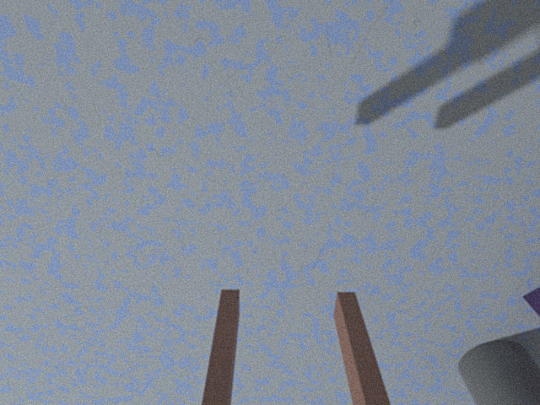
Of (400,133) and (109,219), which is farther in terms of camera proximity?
(109,219)

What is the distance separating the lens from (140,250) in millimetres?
238

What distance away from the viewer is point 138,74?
18.4cm

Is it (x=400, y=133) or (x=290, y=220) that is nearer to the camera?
(x=400, y=133)

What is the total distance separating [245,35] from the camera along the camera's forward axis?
174mm

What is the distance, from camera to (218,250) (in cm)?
23.7

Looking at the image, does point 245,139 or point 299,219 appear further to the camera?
point 299,219

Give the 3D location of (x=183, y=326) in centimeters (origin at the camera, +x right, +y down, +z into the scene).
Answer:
(-6.9, 9.9, 27.3)

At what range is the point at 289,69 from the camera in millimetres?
182

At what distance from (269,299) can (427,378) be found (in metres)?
0.16

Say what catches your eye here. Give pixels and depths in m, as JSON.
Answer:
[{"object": "cylinder", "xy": [500, 374], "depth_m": 0.252}]

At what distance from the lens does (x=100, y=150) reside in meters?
0.20

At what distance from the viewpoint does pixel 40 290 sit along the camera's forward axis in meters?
0.26

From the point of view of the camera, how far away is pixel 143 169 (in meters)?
0.21

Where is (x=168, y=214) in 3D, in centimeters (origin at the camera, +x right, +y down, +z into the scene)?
(-6.6, 0.8, 22.5)

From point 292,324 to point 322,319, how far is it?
0.02m

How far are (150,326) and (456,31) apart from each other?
0.28 metres

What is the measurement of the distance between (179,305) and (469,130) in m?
0.23
